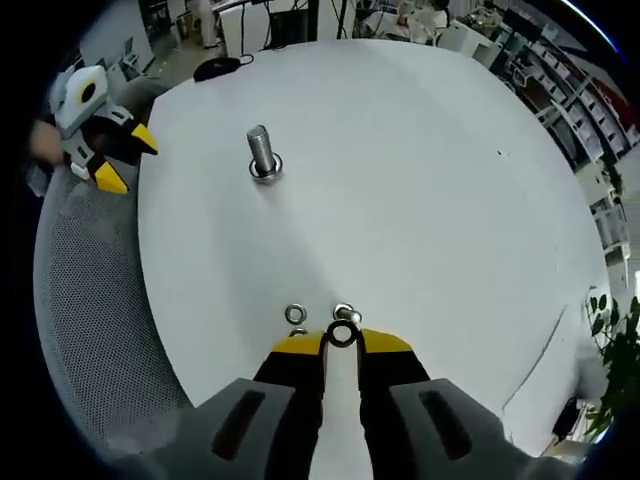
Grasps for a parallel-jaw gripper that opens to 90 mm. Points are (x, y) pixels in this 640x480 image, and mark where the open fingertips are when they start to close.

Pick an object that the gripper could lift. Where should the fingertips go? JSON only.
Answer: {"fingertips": [[242, 160], [281, 147]]}

